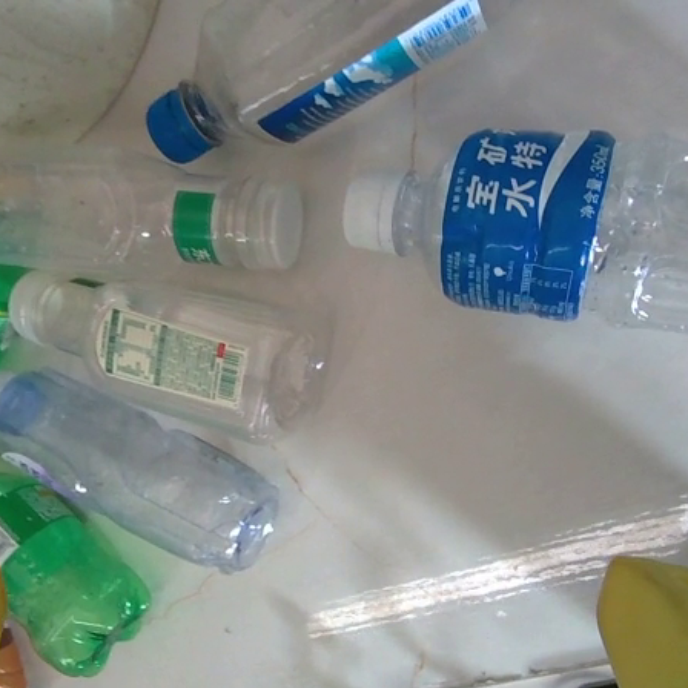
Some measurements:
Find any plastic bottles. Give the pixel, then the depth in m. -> <165, 355>, 0.254 m
